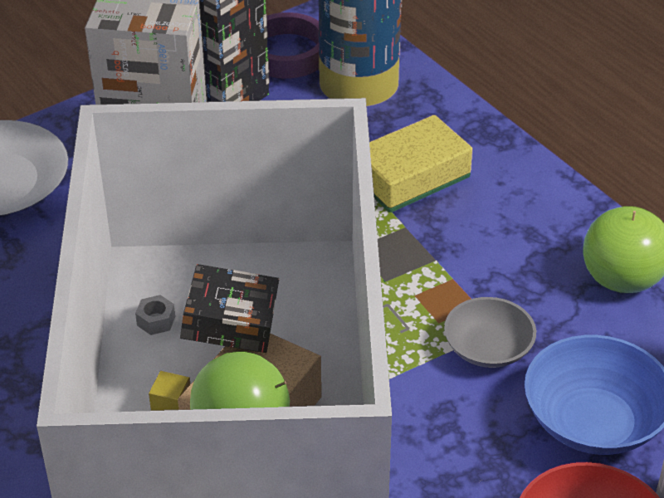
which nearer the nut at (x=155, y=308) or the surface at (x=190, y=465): surface at (x=190, y=465)
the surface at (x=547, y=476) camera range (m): 1.25
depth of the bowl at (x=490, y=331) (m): 1.41
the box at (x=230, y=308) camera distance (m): 1.31
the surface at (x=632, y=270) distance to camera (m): 1.40
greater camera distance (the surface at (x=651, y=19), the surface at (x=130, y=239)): surface at (x=651, y=19)
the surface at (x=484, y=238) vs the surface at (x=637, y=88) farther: surface at (x=637, y=88)
